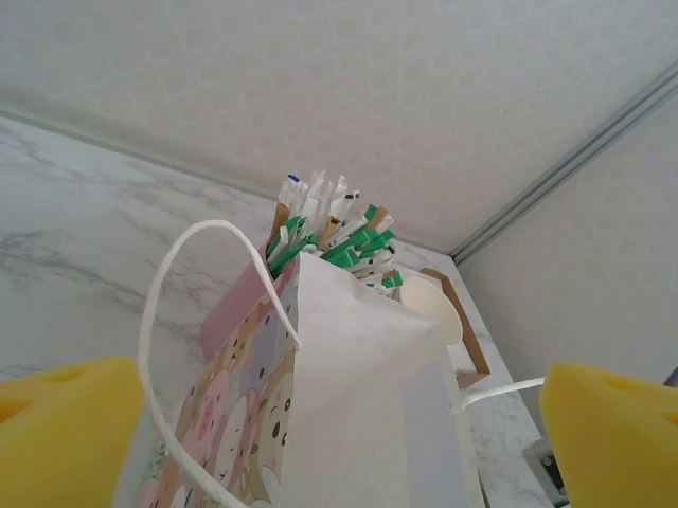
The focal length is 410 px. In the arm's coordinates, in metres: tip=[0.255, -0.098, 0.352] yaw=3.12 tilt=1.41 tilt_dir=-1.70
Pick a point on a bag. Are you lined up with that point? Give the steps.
Bag: at (333, 417)
Where the gripper would land if it went straight down: below the image
Offset right in the image ≈ 0.125 m
Offset up in the image ≈ 0.110 m
Image right, in the arm's axes = (cos(yaw), sin(yaw)) = (cos(3.12), sin(3.12)) = (-1.000, 0.022)
Image up, in the arm's axes = (-sin(yaw), cos(yaw)) = (-0.022, -1.000)
Move = offset right × image right + offset up × image up = 0.125 × (-1.000, 0.022) + 0.110 × (-0.022, -1.000) = (-0.127, -0.107) m
New position = tip + move = (0.255, -0.098) + (-0.127, -0.107) = (0.128, -0.205) m
Distance to move = √((-0.127)² + (-0.107)²) = 0.166 m
Lined up (within 0.02 m)? 0.166 ≥ 0.02, so no
